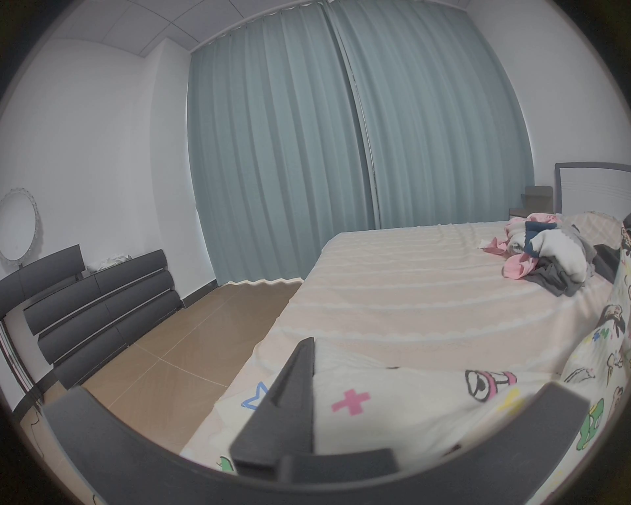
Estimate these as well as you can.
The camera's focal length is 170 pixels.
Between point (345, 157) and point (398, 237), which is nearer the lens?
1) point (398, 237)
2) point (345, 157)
1)
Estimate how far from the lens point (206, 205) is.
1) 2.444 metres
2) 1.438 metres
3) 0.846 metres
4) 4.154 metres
2)
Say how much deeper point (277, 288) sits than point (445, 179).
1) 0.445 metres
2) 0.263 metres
1)
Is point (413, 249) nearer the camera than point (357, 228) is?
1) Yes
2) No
1)
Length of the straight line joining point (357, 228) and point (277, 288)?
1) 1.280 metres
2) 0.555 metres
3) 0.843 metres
3)
